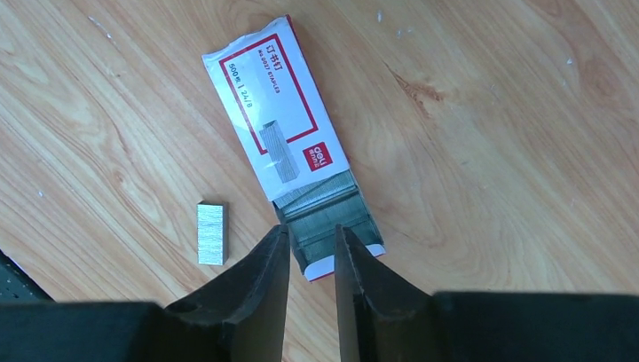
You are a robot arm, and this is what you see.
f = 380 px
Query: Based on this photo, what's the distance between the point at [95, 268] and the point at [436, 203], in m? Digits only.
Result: 0.169
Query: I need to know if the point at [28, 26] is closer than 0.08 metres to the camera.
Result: no
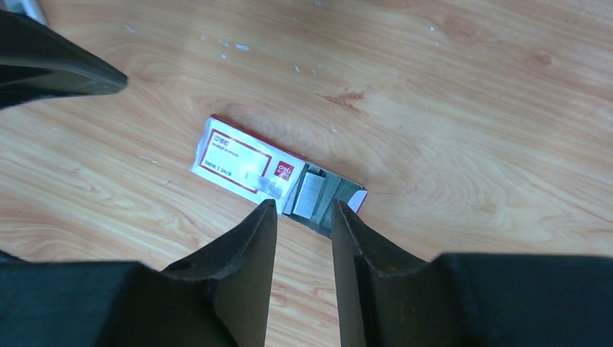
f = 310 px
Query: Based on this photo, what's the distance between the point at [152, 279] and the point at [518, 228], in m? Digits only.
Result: 0.215
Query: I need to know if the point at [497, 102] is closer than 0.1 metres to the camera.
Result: no
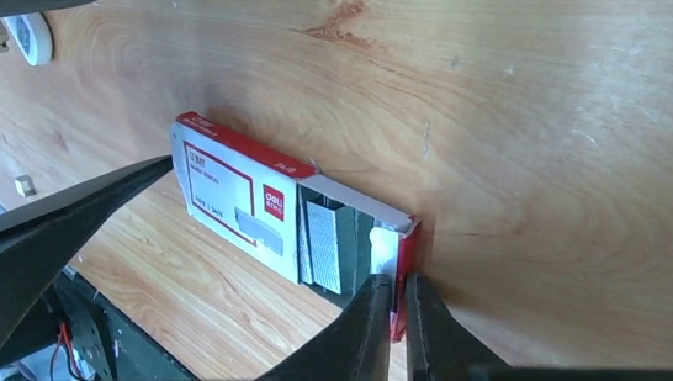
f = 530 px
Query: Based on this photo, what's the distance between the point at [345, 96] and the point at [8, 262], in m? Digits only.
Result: 0.101
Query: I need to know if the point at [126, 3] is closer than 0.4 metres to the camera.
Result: yes
